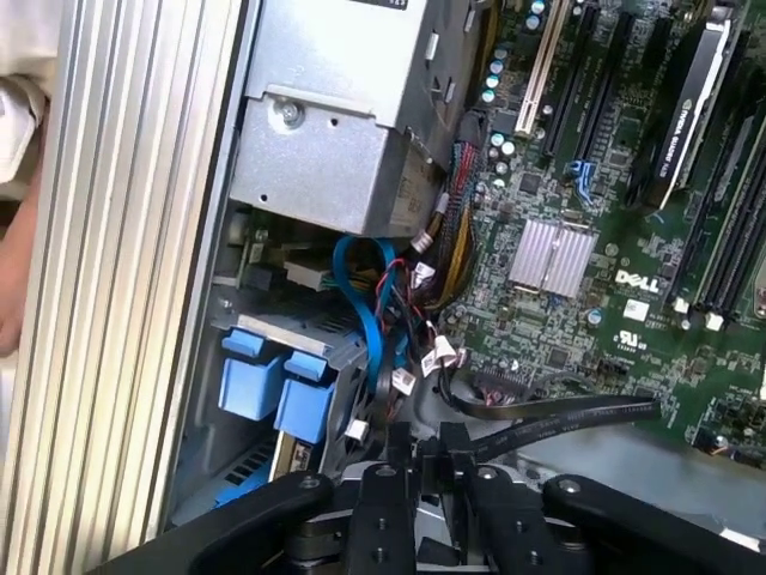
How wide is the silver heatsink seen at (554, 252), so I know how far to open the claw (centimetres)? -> That'd be about 4.3 cm.
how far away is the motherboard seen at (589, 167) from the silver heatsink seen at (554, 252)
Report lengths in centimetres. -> 5.5 cm or so.
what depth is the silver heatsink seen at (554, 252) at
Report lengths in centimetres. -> The depth is 30.0 cm.
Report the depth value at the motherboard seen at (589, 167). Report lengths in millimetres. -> It's roughly 283 mm from the lens.
